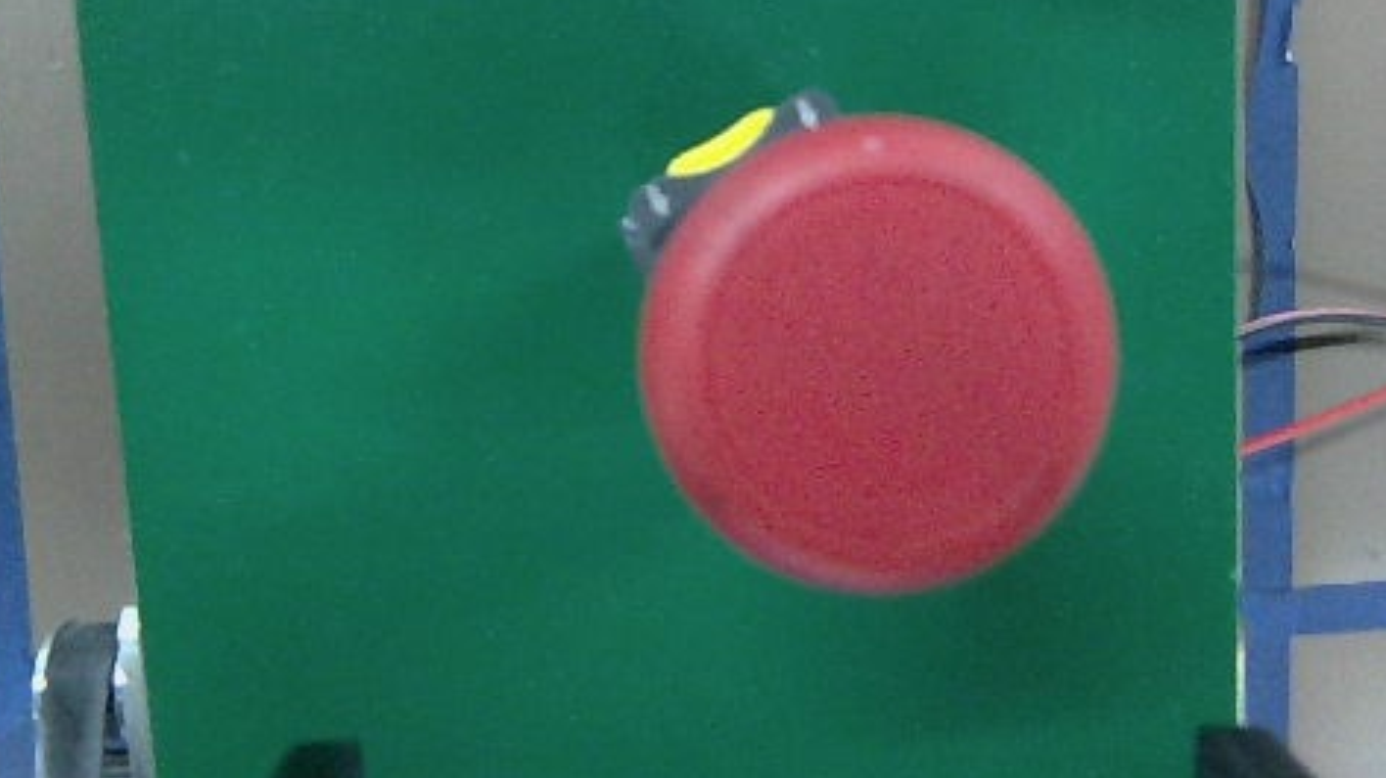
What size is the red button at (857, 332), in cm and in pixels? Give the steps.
True size ≈ 5.0 cm
Endpoints: (712, 188), (1047, 522)
Size in the image = sqrt((1047 - 712)^2 + (522 - 188)^2) = 473 px
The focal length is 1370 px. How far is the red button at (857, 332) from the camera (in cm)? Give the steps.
Distance = focal length * true size / size in the image = 1370 * 5.0 / 473 = 14.5 cm
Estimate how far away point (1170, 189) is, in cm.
18.3
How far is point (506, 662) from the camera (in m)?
0.184
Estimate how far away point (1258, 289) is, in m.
0.256
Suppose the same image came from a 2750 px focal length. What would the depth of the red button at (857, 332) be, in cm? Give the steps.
Distance = focal length * true size / size in the image = 2750 * 5.0 / 473 = 29.1 cm
